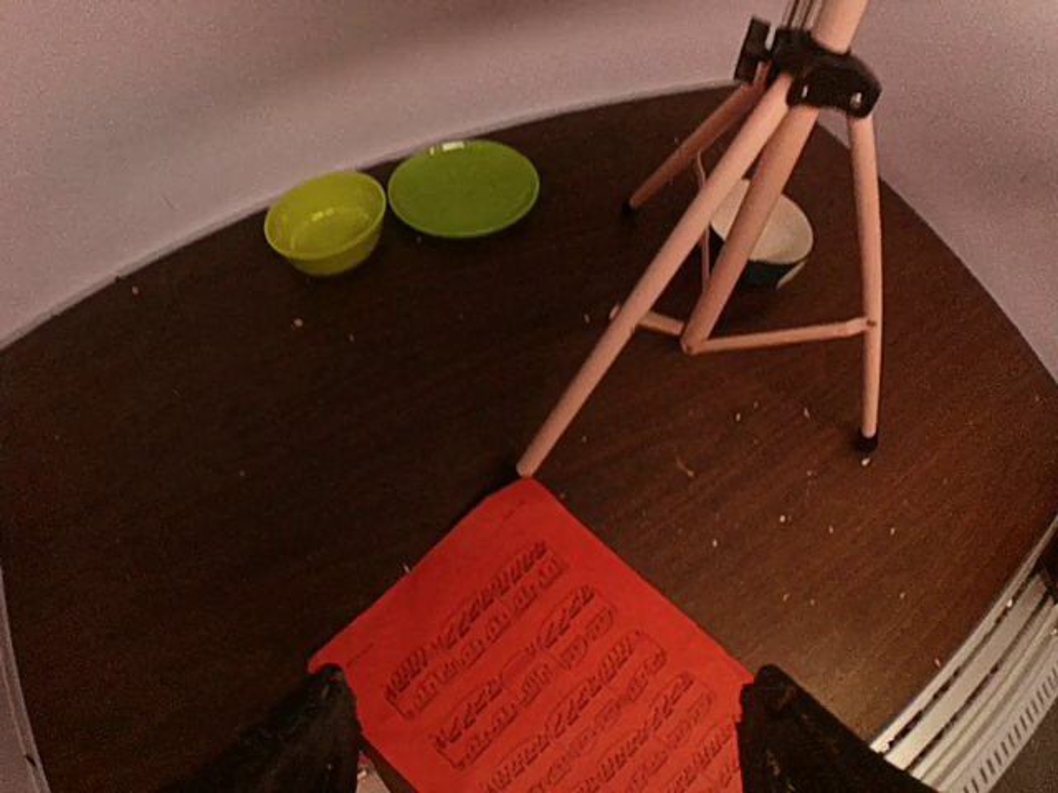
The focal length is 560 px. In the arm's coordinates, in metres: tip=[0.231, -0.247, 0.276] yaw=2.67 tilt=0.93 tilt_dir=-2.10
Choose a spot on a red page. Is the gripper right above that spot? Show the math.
Red page: at (554, 663)
Going straight down, the gripper lands at: (514, 695)
Error right in the image ~ 0.026 m
Error up in the image ~ 0.022 m
Image right, in the arm's axes = (cos(yaw), sin(yaw)) = (cos(2.67), sin(2.67)) = (-0.891, 0.454)
Image up, in the arm's axes = (-sin(yaw), cos(yaw)) = (-0.454, -0.891)
Move = error right * image right + error up * image up = 0.026 * (-0.891, 0.454) + 0.022 * (-0.454, -0.891) = (-0.033, -0.008) m
New position = tip + move = (0.231, -0.247) + (-0.033, -0.008) = (0.198, -0.255) m
Distance to move = sqrt((-0.033)**2 + (-0.008)**2) = 0.034 m
Lined up (within 0.02 m)? 0.034 >= 0.02, so no
